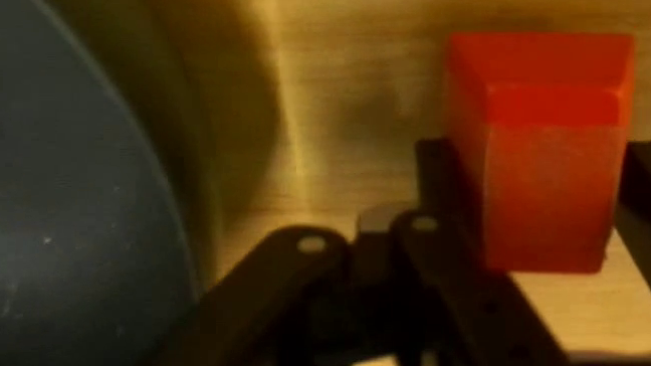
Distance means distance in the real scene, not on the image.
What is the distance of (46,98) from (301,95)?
65 millimetres

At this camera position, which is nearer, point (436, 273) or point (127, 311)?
point (436, 273)

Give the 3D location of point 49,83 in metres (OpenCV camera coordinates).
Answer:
(-0.068, -0.025, 0.191)

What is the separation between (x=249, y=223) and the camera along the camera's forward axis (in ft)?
0.670

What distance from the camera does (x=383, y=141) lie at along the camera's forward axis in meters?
0.184

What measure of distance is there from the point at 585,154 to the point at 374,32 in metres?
0.064

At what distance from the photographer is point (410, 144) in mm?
183

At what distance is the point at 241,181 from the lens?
0.198 metres

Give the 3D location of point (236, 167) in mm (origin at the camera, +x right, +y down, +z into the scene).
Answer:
(-23, -4, 196)

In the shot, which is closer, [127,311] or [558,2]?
[558,2]

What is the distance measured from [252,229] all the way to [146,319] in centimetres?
3.7

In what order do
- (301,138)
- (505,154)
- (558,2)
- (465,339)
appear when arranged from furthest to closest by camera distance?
1. (301,138)
2. (558,2)
3. (505,154)
4. (465,339)

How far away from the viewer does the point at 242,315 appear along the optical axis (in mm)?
103

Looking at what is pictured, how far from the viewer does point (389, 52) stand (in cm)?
17.2

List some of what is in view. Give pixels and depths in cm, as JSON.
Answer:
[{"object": "bowl", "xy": [37, 193], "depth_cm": 20.9}]

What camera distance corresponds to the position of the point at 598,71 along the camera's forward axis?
12.7 cm

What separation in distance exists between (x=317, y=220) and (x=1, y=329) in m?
0.096

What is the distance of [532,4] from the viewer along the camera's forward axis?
15.8 centimetres
